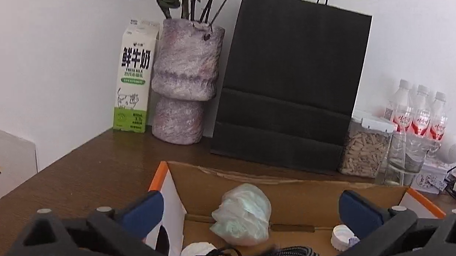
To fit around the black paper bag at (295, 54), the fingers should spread 10 inches.
